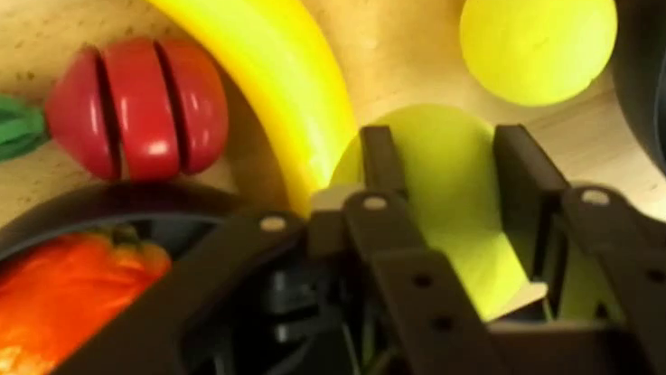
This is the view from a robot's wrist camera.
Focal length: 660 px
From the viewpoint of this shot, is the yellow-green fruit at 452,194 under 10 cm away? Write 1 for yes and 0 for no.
0
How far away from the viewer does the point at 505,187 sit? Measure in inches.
~5.9 in
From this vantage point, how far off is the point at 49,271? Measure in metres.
~0.226 m
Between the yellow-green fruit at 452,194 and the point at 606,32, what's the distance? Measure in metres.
~0.117 m
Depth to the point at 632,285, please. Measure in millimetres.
~93 mm
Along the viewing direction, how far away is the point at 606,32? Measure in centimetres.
~22.8 cm
